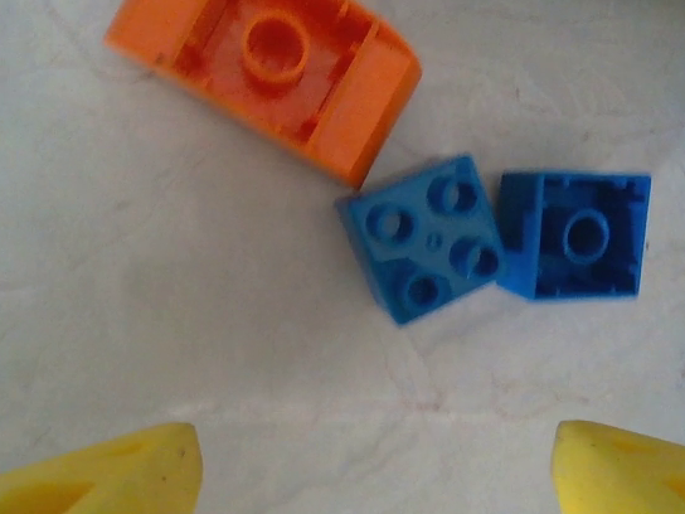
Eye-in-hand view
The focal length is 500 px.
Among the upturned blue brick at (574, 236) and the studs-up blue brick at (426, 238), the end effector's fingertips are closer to the studs-up blue brick.
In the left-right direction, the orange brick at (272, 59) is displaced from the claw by 22 mm to the left.
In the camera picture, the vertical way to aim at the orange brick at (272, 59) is up.
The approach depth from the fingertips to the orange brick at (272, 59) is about 44 mm.
